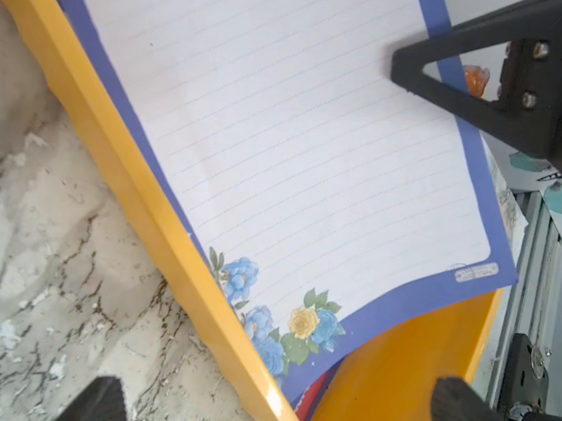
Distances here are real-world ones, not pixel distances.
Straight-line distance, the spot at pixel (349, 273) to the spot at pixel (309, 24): 0.116 meters.
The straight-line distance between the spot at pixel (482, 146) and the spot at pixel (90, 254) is 0.196 meters.
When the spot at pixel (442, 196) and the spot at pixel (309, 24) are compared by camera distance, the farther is the spot at pixel (442, 196).
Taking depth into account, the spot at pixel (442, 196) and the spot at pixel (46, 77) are 0.196 meters apart.
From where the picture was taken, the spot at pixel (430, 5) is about 0.185 meters away.
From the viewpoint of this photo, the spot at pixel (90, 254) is 0.203 meters away.
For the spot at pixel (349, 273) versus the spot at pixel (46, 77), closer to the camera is the spot at pixel (46, 77).
